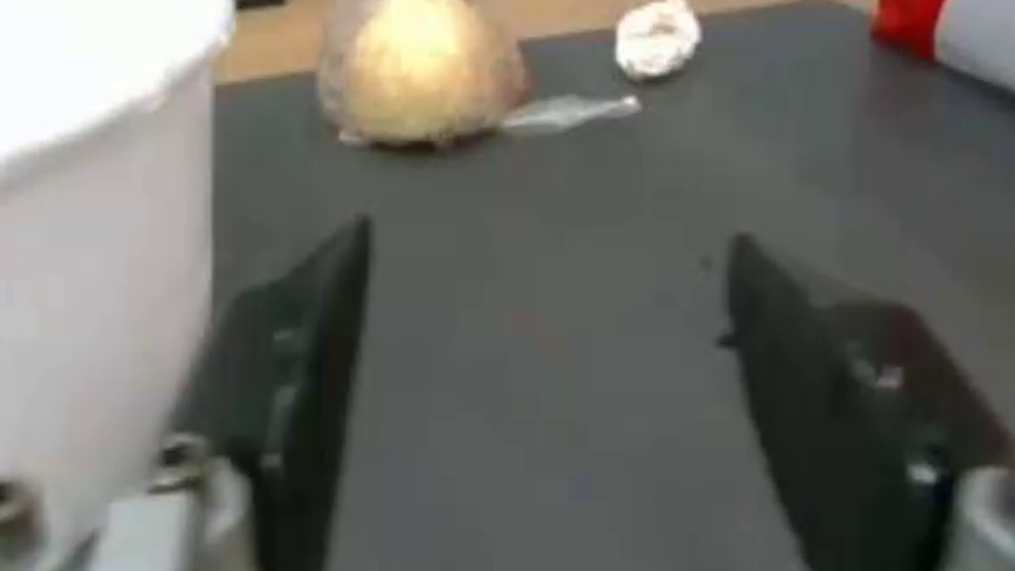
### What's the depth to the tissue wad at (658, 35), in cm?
49.0 centimeters

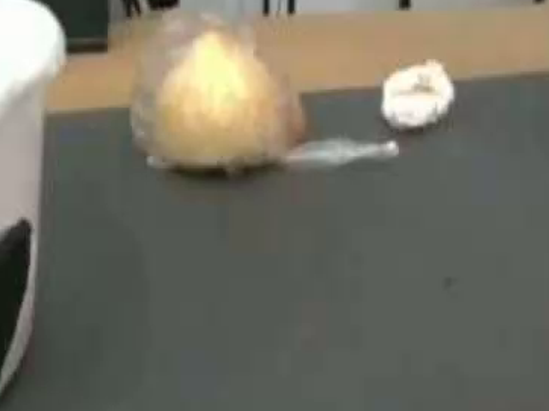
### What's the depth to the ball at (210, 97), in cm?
41.9 centimeters

